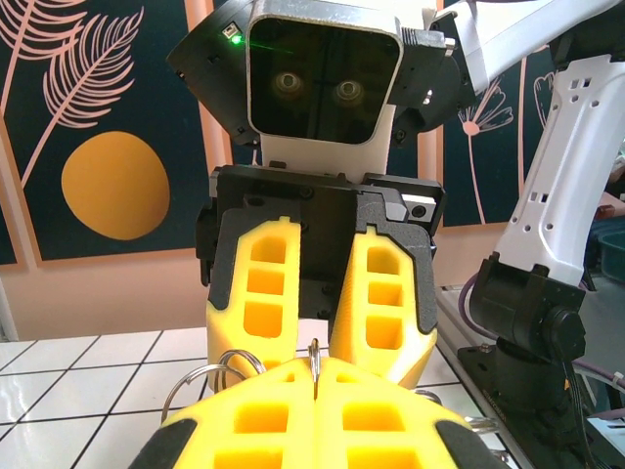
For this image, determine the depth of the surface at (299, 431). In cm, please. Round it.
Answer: 6cm
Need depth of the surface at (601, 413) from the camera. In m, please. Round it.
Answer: 0.37m
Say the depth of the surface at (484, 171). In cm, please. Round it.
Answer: 66cm
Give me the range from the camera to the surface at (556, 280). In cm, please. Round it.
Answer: 33cm
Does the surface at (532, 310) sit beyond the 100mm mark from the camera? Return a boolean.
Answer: true
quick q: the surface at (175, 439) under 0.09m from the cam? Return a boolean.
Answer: true
